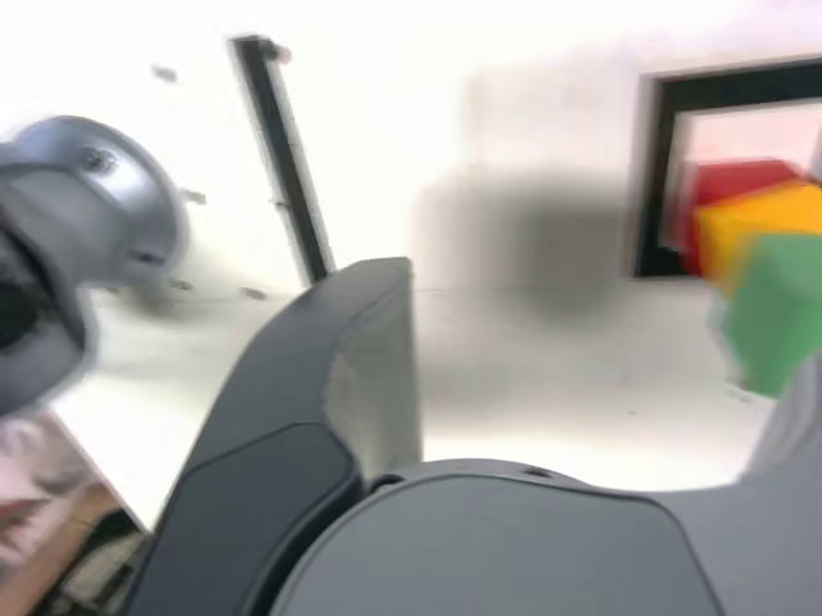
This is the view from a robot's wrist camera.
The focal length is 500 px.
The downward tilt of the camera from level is 53°.
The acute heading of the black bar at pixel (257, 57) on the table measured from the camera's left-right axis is 81°.
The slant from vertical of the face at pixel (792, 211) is 7°.
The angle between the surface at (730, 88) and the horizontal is 1°.
